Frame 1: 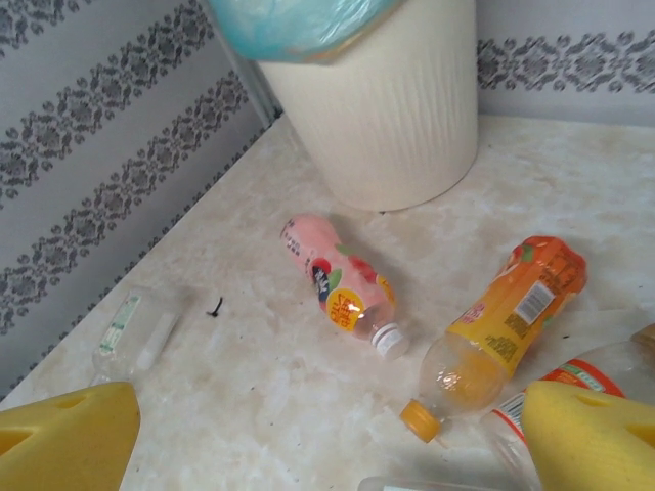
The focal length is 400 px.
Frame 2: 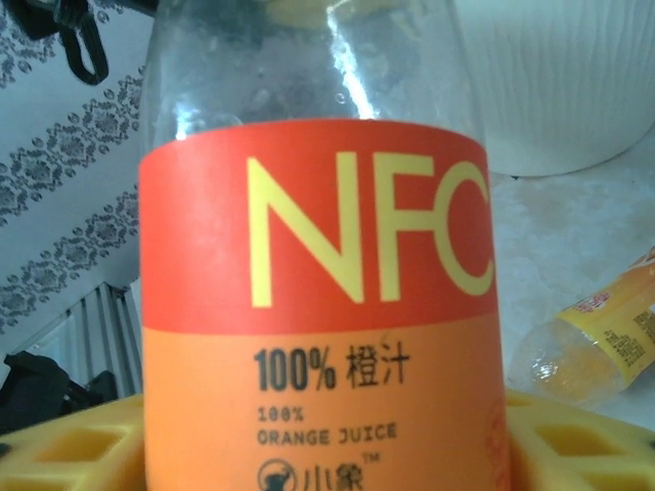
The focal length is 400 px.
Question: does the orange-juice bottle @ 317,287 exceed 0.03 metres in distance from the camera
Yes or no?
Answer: yes

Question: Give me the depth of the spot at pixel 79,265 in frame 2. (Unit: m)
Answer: 0.664

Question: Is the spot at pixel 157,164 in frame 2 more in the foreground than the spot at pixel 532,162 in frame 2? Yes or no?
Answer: yes

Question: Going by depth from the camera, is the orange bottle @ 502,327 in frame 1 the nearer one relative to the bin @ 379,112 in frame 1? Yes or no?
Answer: yes

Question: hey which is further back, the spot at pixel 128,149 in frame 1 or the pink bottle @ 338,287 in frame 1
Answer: spot at pixel 128,149 in frame 1

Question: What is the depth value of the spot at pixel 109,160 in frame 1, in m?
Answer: 0.643

